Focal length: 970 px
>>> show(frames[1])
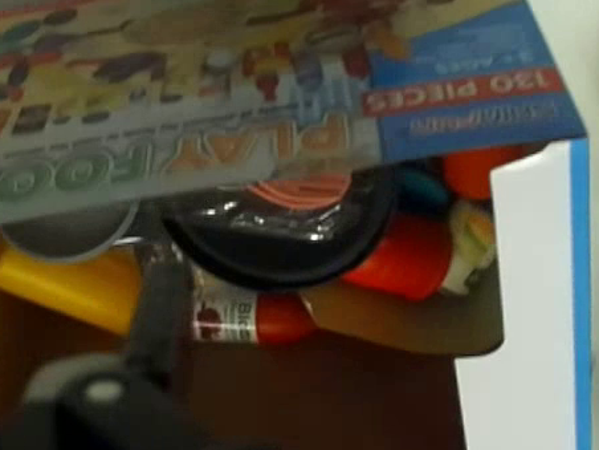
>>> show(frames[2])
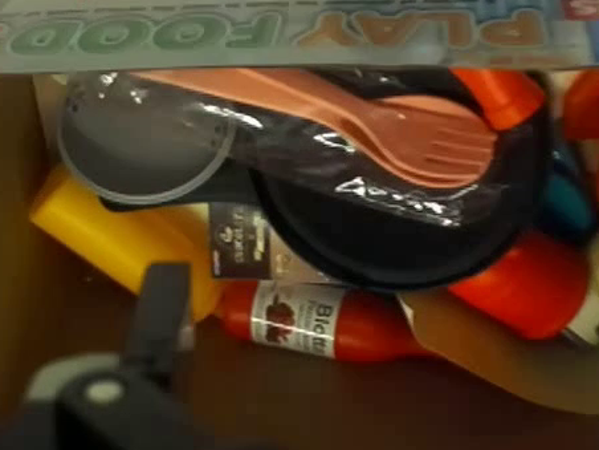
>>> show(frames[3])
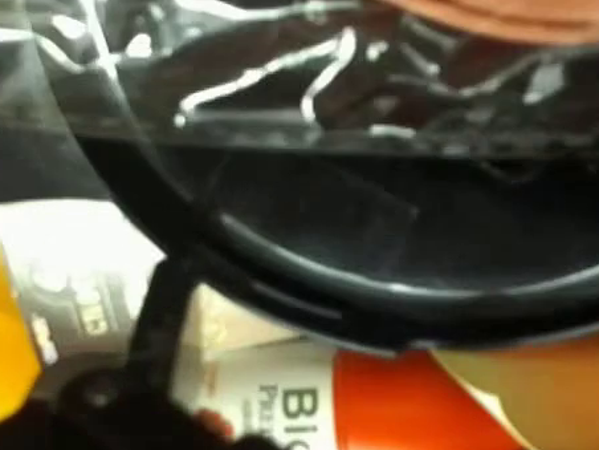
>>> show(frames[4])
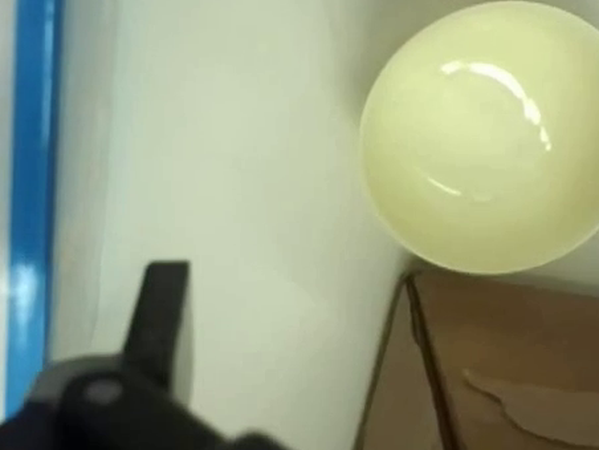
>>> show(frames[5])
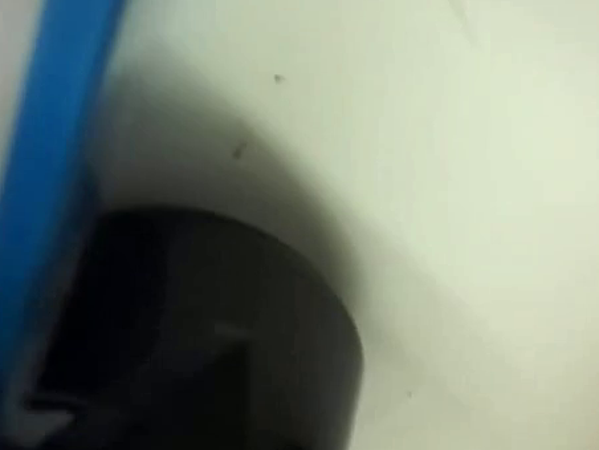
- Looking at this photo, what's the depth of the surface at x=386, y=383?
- 34.1 centimetres.
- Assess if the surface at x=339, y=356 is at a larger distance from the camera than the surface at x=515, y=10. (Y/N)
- Y.
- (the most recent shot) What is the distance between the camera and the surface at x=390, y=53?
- 25.9 centimetres.
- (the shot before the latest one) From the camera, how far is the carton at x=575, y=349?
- 30.2 centimetres.
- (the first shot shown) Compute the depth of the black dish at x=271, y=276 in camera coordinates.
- 48.1 centimetres.
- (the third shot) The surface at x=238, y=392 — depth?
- 18.3 centimetres.
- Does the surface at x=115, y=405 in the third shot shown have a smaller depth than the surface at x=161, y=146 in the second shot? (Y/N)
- Y.
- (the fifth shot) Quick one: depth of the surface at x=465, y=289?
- 30.9 centimetres.
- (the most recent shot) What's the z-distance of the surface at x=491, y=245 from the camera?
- 29.6 centimetres.
